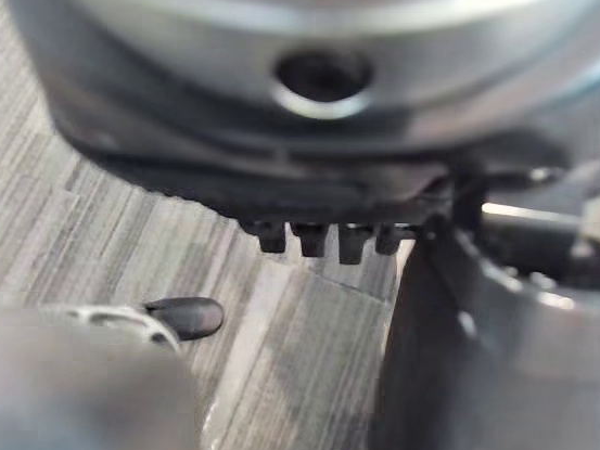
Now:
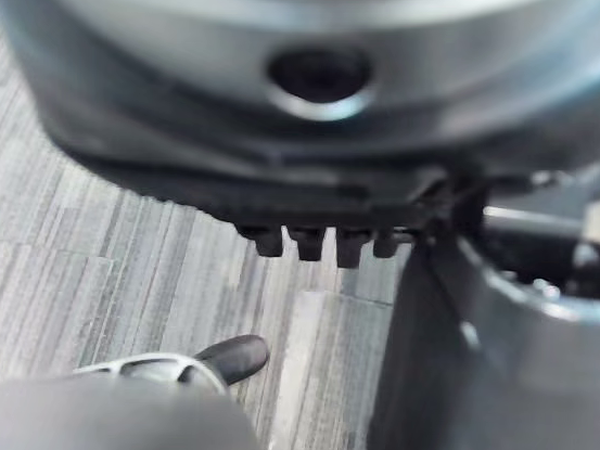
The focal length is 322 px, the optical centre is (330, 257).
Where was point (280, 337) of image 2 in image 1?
[240, 303]
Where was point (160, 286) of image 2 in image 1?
[123, 231]
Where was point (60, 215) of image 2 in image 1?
[30, 139]
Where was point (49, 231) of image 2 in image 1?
[15, 154]
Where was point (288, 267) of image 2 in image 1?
hidden
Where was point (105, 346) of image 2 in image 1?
[57, 282]
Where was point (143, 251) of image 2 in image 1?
[112, 191]
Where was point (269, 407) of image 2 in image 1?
[218, 369]
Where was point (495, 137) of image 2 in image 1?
on the gripper
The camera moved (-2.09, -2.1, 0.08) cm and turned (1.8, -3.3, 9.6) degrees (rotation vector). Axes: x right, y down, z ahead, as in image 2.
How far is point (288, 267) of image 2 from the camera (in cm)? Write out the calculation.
In image 1: hidden, so can't triangulate
Depth by eye ≈ 60.0 cm
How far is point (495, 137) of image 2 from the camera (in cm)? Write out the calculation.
In image 1: it moves with the camera, so can't triangulate
Depth by eye ≈ 4.2 cm
